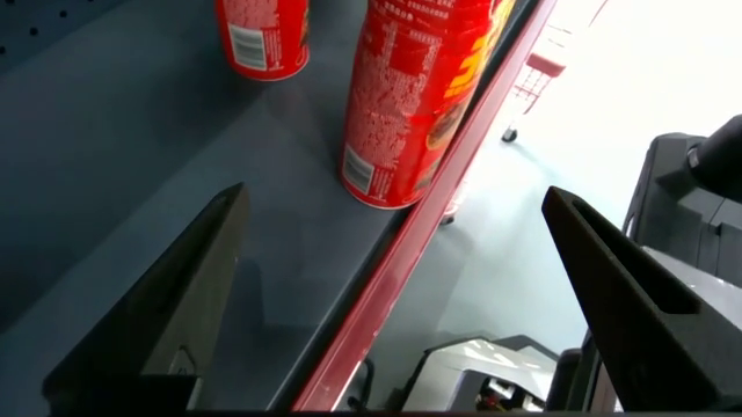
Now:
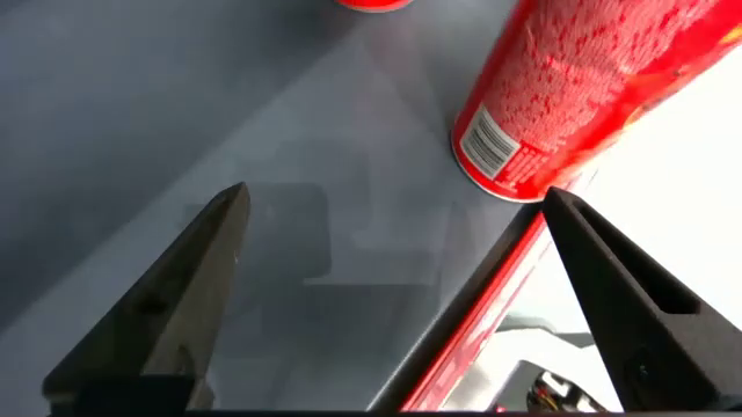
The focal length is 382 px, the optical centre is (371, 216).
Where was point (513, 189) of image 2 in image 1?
[382, 199]
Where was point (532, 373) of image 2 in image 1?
[478, 381]
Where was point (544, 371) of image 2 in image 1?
[490, 377]
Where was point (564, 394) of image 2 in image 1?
[509, 397]
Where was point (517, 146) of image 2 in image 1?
[373, 168]
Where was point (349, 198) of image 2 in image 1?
[265, 222]
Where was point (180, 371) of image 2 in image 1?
on the gripper
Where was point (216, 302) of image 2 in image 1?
on the gripper
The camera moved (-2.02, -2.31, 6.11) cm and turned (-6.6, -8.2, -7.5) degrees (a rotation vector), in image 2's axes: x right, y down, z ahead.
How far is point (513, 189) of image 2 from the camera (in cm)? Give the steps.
Match in image 1: (382, 199)
Lens distortion: small
With the camera's turn undone = (382, 199) rotated by (6.6, 8.2, 7.5) degrees = (443, 159)
Disparity in x = 443 - 513 = -70 px
Pixels from centre = 443 - 371 = 72 px
Depth = (focal length * move right - pixels from centre * move ahead) / disparity = (382 * (-2.02) - 72 * 6.11) / (-70) = (-771.64 - 439.92) / (-70) = -1211.56 / (-70) = 17.3 cm
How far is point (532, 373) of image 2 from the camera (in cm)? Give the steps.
Match in image 1: (478, 381)
Lens distortion: small
With the camera's turn undone = (478, 381) rotated by (6.6, 8.2, 7.5) degrees = (513, 353)
Disparity in y = 353 - 373 = -20 px
Pixels from centre = 353 - 216 = 137 px
Depth = (focal length * move down - pixels from centre * move ahead) / disparity = (382 * (-2.31) - 137 * 6.11) / (-20) = (-882.42 - 837.07) / (-20) = -1719.49 / (-20) = 86.0 cm
